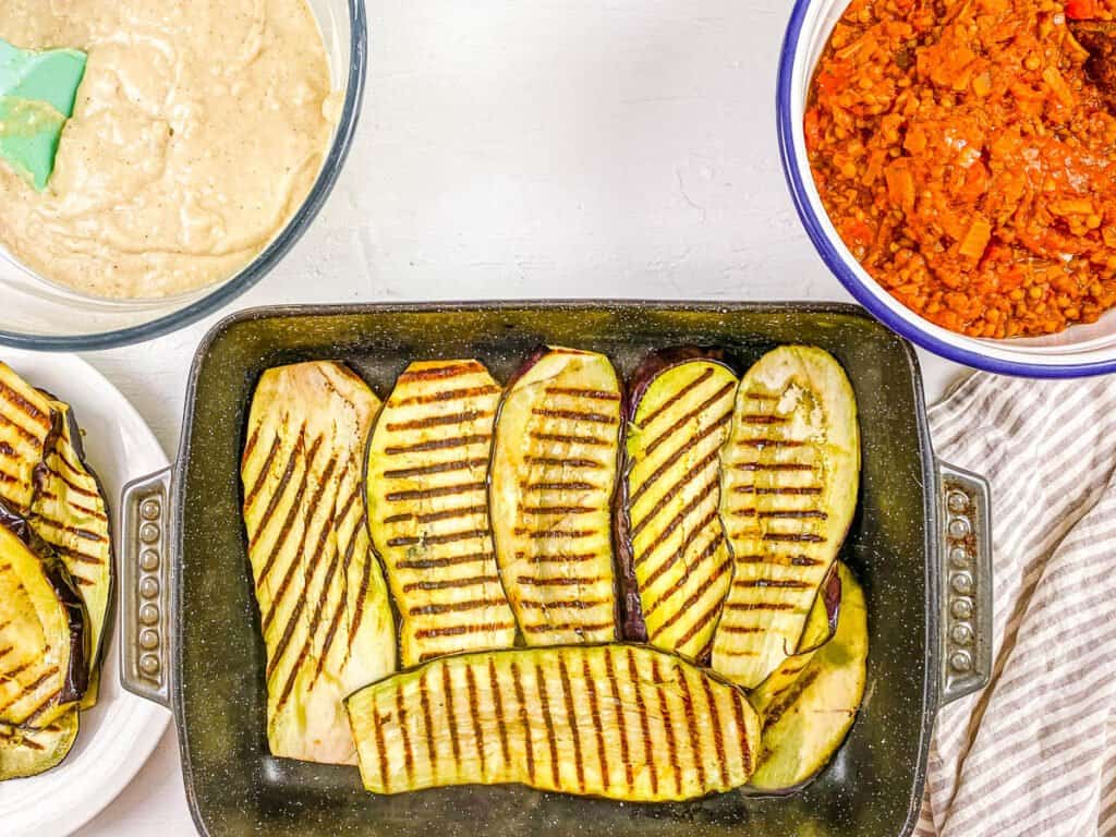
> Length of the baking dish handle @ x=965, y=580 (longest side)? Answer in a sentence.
Taking its longest dimension, the baking dish handle @ x=965, y=580 measures about 10.0 cm.
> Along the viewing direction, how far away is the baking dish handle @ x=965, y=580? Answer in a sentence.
The distance between the lens and the baking dish handle @ x=965, y=580 is 70.8 cm.
